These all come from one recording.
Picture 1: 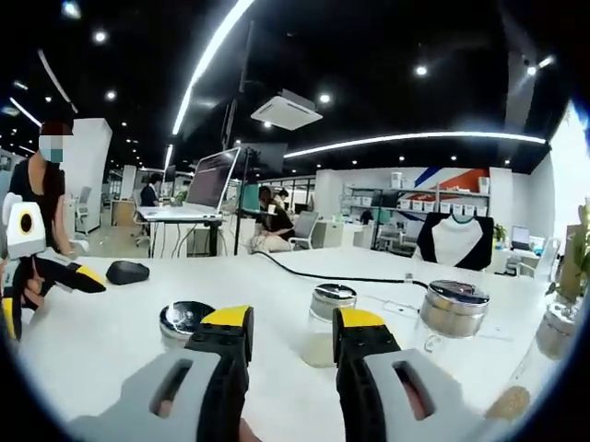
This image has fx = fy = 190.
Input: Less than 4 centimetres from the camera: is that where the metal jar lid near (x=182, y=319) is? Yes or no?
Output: no
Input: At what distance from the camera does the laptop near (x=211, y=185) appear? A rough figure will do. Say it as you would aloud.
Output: sixty-five centimetres
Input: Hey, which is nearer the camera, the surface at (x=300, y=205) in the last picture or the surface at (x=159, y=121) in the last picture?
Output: the surface at (x=159, y=121) in the last picture
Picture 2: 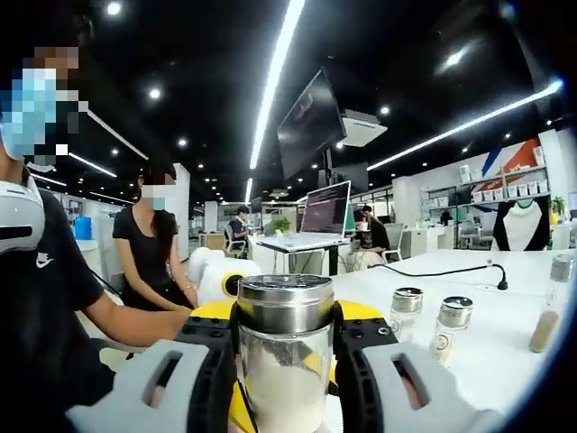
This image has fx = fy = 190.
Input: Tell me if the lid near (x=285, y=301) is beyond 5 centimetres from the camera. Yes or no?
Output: yes
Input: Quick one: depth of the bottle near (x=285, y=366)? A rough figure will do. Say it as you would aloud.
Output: eight centimetres
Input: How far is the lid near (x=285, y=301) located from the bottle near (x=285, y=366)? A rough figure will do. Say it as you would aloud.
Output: four centimetres
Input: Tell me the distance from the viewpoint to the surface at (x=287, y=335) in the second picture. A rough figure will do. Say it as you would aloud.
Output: eight centimetres
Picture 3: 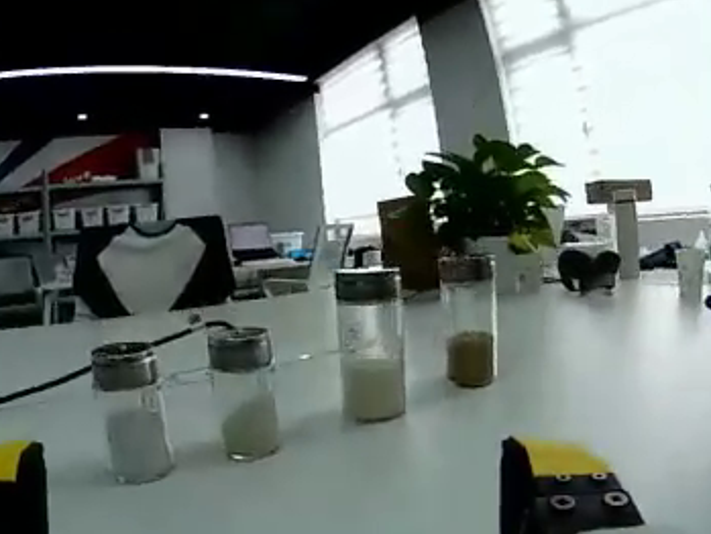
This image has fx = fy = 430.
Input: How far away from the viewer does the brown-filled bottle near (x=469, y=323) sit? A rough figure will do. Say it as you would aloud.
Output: thirty-nine centimetres
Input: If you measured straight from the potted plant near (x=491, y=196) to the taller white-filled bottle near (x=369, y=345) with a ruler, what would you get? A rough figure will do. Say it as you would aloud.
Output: seventy-one centimetres
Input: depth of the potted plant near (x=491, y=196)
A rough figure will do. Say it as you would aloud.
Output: ninety-three centimetres
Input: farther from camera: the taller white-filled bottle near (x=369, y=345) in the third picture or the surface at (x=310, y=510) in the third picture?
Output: the taller white-filled bottle near (x=369, y=345) in the third picture
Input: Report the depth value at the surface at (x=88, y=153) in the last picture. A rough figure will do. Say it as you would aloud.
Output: four hundred thirty-one centimetres
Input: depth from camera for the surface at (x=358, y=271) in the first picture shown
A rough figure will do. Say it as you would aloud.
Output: fifty-six centimetres
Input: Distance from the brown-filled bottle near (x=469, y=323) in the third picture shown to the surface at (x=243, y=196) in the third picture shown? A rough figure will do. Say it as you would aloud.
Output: five hundred twenty-four centimetres
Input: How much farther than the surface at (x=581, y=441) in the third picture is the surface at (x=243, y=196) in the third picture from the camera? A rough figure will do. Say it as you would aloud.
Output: five hundred five centimetres
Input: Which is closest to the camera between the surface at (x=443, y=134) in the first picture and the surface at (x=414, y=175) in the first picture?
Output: the surface at (x=443, y=134) in the first picture
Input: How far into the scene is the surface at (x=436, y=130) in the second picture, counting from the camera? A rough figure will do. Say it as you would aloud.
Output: two hundred ninety-one centimetres
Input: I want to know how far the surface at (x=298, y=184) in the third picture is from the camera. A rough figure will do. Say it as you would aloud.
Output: four hundred seventy-five centimetres
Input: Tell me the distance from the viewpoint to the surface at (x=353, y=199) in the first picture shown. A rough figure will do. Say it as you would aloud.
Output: five hundred forty-three centimetres
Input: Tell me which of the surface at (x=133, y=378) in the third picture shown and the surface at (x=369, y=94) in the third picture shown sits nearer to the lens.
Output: the surface at (x=133, y=378) in the third picture shown
